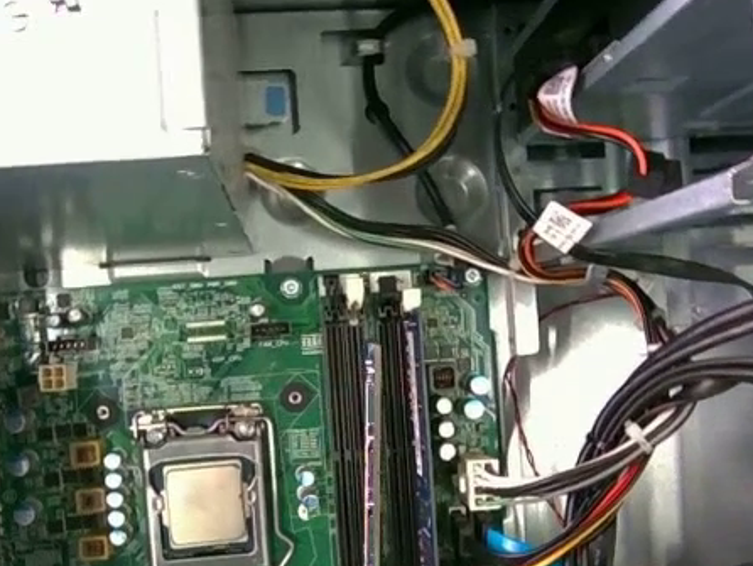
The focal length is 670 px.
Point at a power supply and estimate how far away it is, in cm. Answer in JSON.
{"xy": [0, 53], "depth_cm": 12.0}
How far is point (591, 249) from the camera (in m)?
0.207
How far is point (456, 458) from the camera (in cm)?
26.6
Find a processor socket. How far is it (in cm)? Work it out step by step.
Location: (206, 500)
Edges: (148, 501), (268, 494)
Span in the image = sqrt((268 - 148)^2 + (501 - 494)^2) = 120 px
Physical span: about 4.6 cm
Distance from the camera = focal length * physical span / span in the image = 670 * 4.6 / 120 = 25.7 cm
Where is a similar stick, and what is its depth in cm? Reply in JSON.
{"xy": [422, 441], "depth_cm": 24.7}
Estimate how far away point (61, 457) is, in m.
0.261
